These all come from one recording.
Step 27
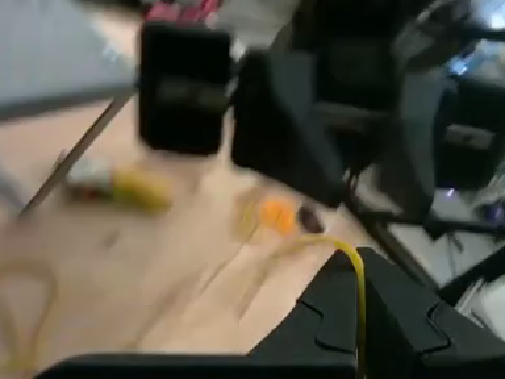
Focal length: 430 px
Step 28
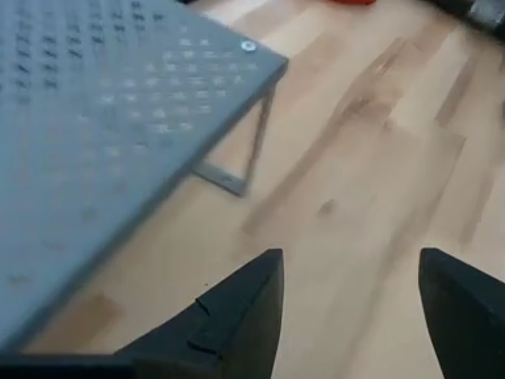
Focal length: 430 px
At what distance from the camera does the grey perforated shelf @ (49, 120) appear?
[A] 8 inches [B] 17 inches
A
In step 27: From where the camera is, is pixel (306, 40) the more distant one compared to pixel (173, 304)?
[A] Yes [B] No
B
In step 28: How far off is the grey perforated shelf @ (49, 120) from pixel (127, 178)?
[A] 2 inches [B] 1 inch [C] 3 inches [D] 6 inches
A
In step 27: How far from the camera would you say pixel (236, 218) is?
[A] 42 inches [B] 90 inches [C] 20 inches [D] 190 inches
C
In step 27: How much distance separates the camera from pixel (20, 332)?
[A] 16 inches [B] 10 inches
B
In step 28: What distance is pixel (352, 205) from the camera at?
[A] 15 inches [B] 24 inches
A
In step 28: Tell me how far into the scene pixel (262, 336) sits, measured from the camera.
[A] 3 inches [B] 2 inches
A
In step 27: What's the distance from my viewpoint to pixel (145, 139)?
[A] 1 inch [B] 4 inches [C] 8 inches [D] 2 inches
C
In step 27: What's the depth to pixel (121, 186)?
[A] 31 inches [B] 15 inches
B
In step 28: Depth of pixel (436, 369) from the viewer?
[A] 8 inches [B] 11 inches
B
